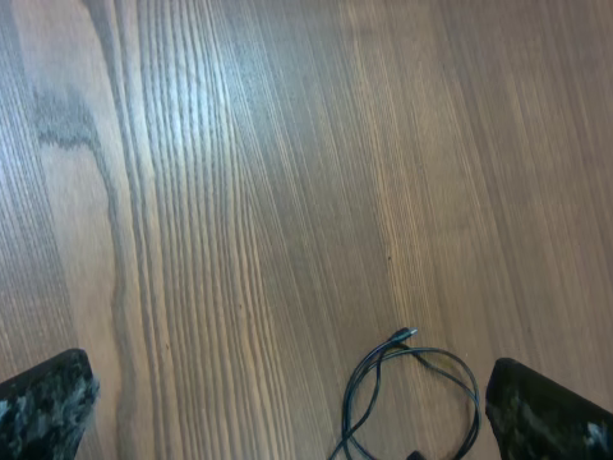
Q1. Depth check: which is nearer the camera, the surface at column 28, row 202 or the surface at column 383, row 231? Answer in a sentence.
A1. The surface at column 28, row 202 is nearer.

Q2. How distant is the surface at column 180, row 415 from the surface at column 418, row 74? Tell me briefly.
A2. Best guess: 38.5 cm.

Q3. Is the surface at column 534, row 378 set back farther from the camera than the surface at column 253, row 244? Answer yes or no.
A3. No

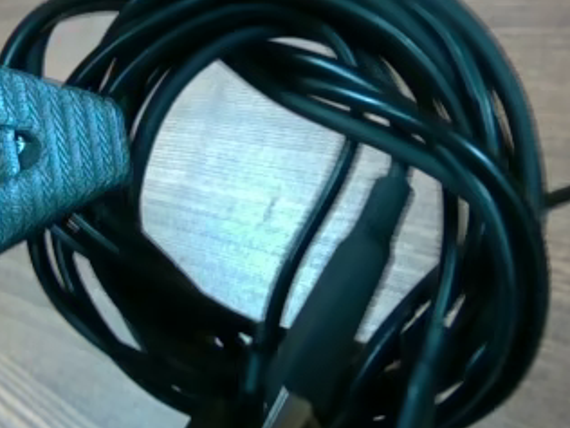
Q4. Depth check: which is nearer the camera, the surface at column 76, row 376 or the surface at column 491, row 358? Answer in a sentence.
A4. The surface at column 491, row 358 is nearer.

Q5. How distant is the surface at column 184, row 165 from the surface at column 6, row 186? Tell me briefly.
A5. Best guess: 24.2 cm.

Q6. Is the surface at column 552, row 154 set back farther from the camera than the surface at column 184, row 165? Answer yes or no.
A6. No

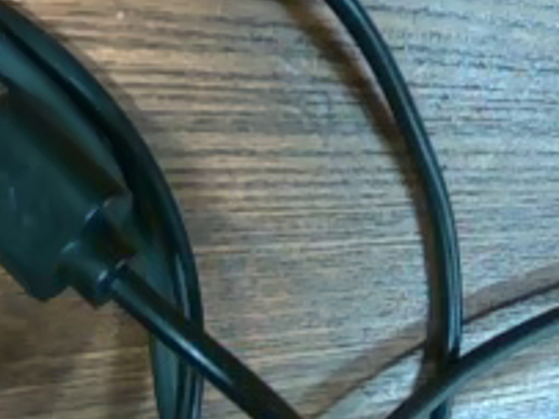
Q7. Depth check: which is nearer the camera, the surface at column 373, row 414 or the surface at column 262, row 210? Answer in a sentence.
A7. The surface at column 262, row 210 is nearer.

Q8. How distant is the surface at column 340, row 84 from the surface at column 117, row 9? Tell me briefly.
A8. Best guess: 3.3 cm.

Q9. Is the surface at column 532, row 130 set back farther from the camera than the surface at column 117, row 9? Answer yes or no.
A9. Yes

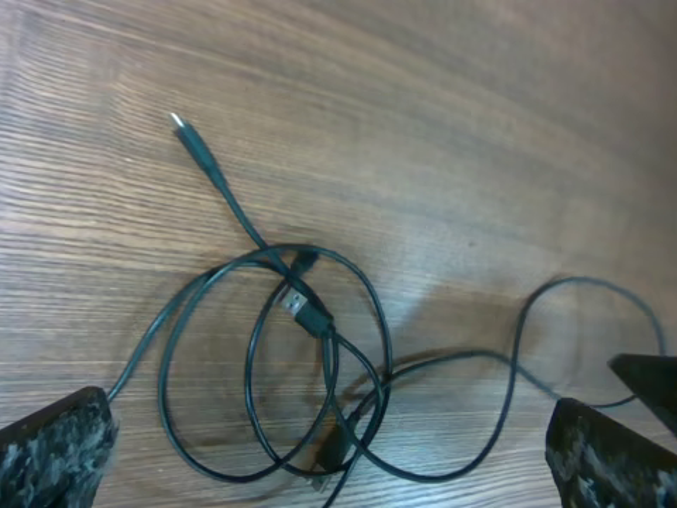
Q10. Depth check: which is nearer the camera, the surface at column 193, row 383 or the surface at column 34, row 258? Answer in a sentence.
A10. The surface at column 34, row 258 is nearer.

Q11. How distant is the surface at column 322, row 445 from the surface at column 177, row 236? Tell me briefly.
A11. Best guess: 15.2 cm.

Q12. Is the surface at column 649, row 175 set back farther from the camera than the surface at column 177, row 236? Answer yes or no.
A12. Yes

